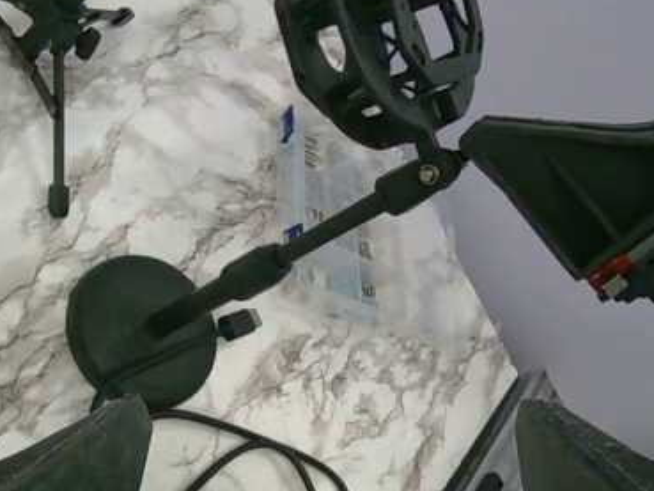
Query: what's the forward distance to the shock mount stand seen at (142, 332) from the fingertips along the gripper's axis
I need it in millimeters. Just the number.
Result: 215
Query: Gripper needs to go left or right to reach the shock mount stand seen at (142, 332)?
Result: left
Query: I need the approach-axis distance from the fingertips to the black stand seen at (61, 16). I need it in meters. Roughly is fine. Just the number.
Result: 0.34
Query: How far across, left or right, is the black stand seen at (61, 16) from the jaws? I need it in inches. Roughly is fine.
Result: 7 left
